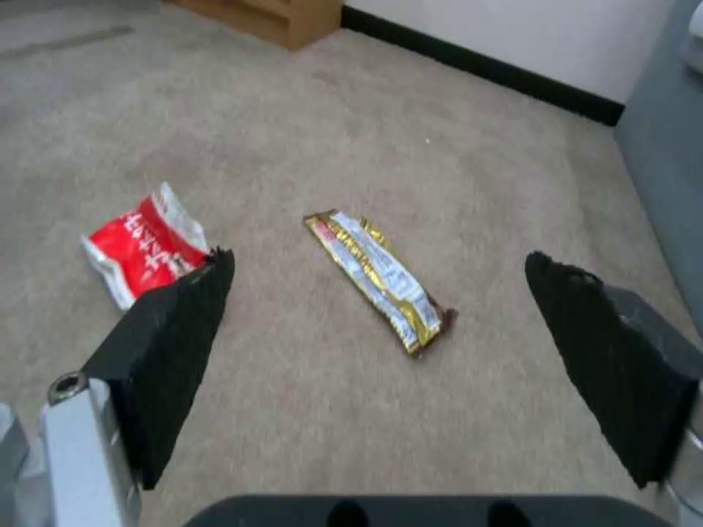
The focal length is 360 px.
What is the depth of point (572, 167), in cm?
73.5
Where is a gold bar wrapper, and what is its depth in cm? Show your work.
Position in the image: (355, 242)
Opposite edges: (335, 210), (435, 336)
Size in the image = sqrt((435 - 335)**2 + (336 - 210)**2) = 161 px
True size ~ 18.6 cm
Depth = focal length * true size / size in the image = 360 * 18.6 / 161 = 41.6 cm
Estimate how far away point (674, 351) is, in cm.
7.5
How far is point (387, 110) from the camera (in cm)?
75.2
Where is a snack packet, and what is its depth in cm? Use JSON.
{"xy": [152, 244], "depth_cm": 36.0}
